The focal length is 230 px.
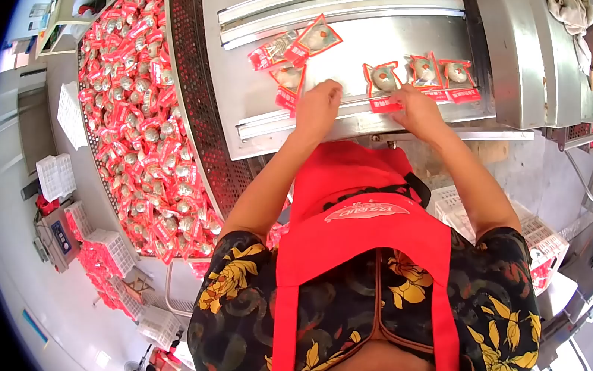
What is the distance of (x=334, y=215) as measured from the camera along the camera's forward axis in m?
0.303

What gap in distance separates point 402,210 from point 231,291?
0.786 feet

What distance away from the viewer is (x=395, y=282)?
0.205m

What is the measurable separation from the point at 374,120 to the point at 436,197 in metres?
1.124

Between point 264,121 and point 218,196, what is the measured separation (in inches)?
12.69

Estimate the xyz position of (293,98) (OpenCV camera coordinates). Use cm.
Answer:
(-0.9, -18.1, 46.1)

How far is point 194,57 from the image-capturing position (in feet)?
2.051

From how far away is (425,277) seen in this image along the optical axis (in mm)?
208

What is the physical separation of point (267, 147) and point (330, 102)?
0.743 feet

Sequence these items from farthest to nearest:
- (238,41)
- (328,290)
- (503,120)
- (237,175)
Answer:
(237,175)
(238,41)
(503,120)
(328,290)

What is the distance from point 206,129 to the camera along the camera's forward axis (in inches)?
27.01

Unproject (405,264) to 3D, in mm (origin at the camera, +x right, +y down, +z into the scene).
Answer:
(120, 93, 229)

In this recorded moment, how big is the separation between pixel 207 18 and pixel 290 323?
0.678 m

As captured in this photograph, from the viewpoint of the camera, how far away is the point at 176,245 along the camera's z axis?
2.725ft

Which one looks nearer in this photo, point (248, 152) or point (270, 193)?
point (270, 193)

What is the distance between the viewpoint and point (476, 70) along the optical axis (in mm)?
406

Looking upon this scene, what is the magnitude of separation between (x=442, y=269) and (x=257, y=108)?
527mm

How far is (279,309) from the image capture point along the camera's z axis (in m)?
0.210

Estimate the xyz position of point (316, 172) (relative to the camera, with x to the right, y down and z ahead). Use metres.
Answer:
(0.051, -0.034, 0.596)

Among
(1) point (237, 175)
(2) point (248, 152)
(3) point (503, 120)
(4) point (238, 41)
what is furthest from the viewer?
(1) point (237, 175)

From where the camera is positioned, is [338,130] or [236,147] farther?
[236,147]

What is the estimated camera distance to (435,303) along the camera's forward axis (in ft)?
0.565
